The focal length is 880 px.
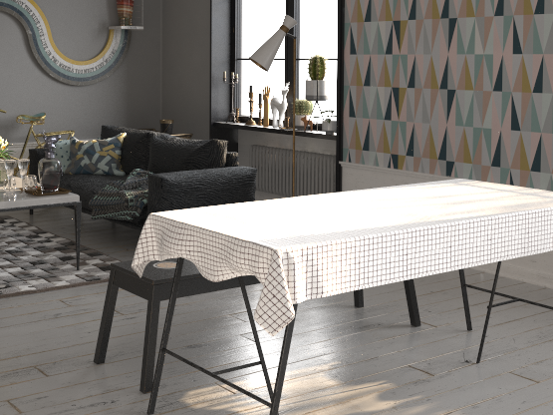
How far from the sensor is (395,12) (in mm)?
6388

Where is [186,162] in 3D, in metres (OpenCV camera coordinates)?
(-0.68, -0.34, 6.67)

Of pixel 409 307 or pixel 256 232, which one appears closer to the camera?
pixel 256 232

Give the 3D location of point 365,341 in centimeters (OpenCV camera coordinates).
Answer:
(43, 65, 450)

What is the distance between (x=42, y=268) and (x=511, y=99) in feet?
10.6

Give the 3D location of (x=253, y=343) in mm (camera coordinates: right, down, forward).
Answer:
(-115, 659, 4434)

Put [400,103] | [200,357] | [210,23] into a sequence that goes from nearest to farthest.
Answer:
1. [200,357]
2. [400,103]
3. [210,23]

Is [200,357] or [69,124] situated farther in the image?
[69,124]

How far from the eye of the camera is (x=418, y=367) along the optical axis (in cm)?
416

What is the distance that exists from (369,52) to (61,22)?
3.26 m

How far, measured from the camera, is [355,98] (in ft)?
22.3

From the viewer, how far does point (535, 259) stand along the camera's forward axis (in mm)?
5697

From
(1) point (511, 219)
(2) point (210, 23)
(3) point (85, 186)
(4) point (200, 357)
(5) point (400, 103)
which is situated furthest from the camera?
(2) point (210, 23)

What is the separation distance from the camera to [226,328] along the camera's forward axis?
4655mm

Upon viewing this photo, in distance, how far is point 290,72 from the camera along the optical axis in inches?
303

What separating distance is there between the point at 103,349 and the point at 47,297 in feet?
3.93

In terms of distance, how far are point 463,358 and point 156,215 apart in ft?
5.67

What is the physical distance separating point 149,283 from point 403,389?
3.80 feet

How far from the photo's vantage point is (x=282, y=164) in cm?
793

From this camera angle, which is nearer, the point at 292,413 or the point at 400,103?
the point at 292,413

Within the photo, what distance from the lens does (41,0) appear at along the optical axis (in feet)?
26.6

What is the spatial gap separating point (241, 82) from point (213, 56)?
427 mm

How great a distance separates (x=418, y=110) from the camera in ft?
20.7
